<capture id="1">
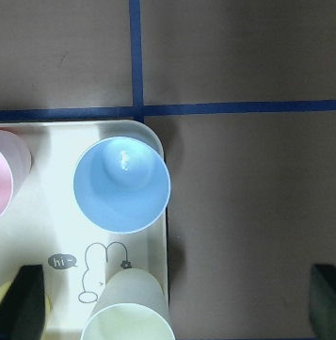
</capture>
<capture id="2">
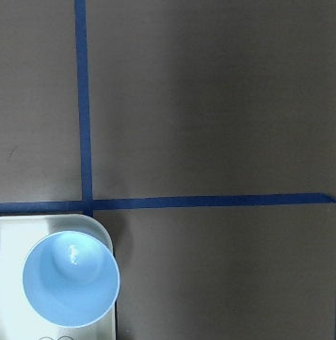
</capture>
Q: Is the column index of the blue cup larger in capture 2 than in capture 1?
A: no
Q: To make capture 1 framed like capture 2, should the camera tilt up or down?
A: up
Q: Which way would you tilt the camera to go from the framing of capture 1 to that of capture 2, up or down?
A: up
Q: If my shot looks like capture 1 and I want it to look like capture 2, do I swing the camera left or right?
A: right
